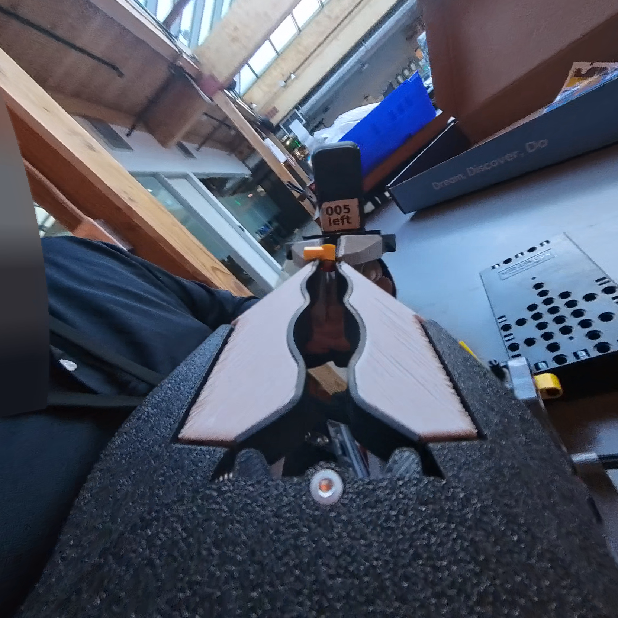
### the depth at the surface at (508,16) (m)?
0.429 metres from the camera.

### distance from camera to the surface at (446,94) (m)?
0.543 metres, roughly.

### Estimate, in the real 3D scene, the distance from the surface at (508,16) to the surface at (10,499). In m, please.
Straight line: 0.786 metres.

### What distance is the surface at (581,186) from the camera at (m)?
0.245 metres or so.

